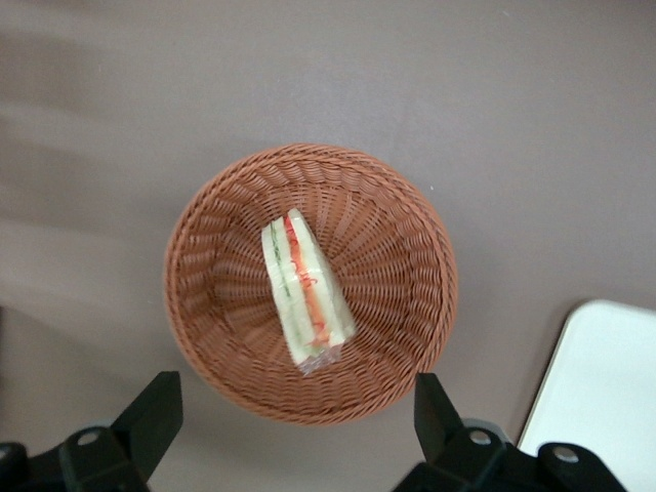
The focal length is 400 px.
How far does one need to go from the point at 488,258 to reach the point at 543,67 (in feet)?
0.664

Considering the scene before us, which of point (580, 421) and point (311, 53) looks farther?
point (580, 421)

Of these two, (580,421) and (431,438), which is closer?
(431,438)

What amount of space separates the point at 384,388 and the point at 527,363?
0.592 ft

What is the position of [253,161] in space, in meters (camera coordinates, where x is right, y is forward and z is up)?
(-0.072, 0.370, 0.084)

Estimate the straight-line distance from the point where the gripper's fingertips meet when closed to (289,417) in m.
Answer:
0.291

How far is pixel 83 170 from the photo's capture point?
0.428m

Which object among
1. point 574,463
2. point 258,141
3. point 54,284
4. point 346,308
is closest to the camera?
point 574,463

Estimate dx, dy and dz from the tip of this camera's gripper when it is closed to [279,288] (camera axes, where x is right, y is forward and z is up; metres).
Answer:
(-0.034, 0.197, 0.019)

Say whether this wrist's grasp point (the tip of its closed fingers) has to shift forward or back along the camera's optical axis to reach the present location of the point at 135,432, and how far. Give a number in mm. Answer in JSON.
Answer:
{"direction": "back", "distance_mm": 50}

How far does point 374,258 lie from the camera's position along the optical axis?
1.398 feet

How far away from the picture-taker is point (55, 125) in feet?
1.374

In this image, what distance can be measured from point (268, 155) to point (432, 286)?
207mm

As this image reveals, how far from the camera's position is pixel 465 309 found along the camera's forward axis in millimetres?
453

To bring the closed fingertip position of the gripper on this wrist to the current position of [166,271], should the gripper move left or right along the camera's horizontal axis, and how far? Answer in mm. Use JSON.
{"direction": "left", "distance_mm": 151}

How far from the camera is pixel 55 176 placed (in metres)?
0.430

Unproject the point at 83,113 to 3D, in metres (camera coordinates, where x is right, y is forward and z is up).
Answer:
(-0.260, 0.416, 0.145)

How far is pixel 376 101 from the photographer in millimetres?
407

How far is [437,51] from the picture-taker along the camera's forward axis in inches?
15.61

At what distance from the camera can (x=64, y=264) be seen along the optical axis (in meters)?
0.451

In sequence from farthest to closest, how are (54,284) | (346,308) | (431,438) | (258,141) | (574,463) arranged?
(54,284) > (258,141) > (346,308) > (431,438) > (574,463)

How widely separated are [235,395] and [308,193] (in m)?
0.228

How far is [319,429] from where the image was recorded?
48.9 cm

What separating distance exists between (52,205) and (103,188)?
0.062 m

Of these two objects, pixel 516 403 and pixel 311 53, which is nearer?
pixel 311 53

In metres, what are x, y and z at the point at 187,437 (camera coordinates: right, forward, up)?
(-0.180, 0.495, -0.233)

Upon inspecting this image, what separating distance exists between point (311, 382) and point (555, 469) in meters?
0.384
